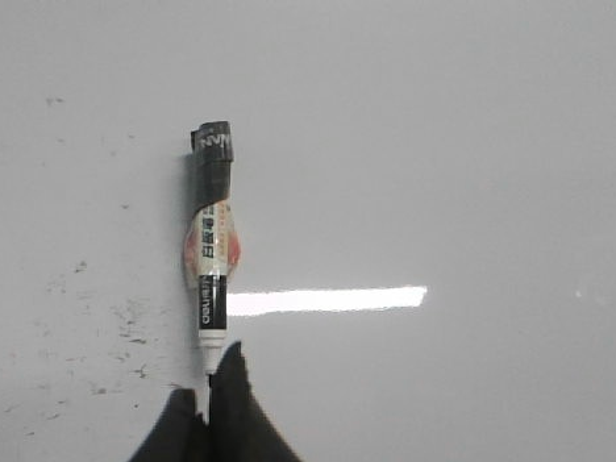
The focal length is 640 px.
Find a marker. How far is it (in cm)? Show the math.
Position in the image: (211, 246)
Edges: (184, 248), (238, 248)
Size in the image = 238 - 184 = 54 px
True size ~ 2.8 cm
Distance from the camera = focal length * true size / size in the image = 640 * 2.8 / 54 = 33.2 cm
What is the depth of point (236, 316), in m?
0.349
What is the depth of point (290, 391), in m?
0.347
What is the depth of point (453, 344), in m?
0.354
